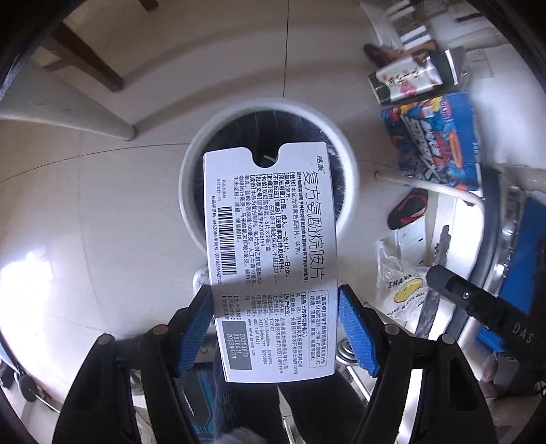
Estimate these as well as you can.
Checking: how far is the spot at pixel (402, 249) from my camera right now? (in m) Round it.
Approx. 0.65 m.
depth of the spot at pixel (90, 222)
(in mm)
Approx. 435 mm.
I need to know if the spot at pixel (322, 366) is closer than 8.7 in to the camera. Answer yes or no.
Yes.
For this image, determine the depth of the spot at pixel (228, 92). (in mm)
Approx. 464 mm.
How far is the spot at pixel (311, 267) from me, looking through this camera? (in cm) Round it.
Approx. 11 cm.
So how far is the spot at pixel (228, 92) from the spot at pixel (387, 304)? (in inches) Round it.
Approx. 33 in.
